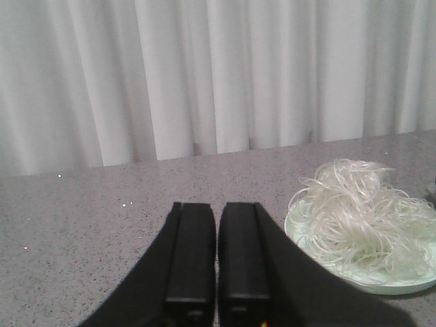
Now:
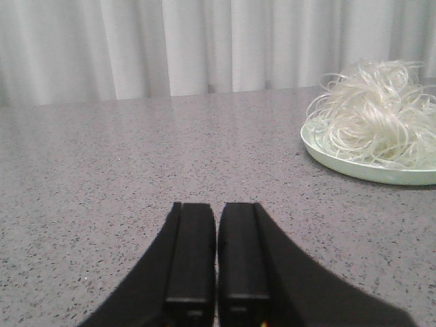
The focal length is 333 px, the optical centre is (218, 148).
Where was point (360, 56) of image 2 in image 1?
[337, 115]
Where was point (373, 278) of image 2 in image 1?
out of view
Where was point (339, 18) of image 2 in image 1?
[315, 79]
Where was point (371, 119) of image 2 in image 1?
[348, 226]
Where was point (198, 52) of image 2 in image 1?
[182, 117]
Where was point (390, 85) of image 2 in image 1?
[364, 188]
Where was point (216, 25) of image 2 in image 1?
[198, 91]
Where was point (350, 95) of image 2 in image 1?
[328, 196]
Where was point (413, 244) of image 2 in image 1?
out of view
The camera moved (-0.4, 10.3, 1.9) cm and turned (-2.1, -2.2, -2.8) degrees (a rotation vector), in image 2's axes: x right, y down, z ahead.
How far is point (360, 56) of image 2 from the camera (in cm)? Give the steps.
In image 1: (337, 115)
Lens distortion: small
With the camera's turn undone = (337, 115) rotated by (2.1, 2.2, 2.8) degrees = (354, 108)
Parallax in y = 108 - 56 = 52 px
Pixels from centre = 108 - 148 = -40 px
Depth = (focal length * move down - pixels from centre * move ahead) / parallax = (333 * 10.3 - (-40) * 1.9) / 52 = (3429.9 - (-76)) / 52 = 3505.9 / 52 = 67.4 cm
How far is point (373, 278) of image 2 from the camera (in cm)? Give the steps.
In image 1: out of view, so can't triangulate
Estimated depth: about 20.6 cm
